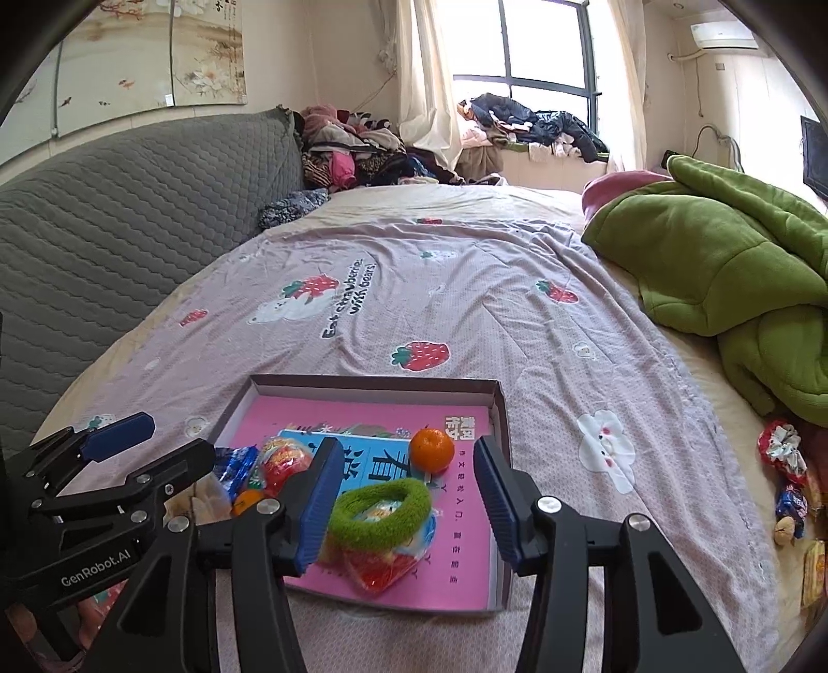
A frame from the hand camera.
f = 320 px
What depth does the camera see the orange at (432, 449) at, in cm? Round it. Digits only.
26

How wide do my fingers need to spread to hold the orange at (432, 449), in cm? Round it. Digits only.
4

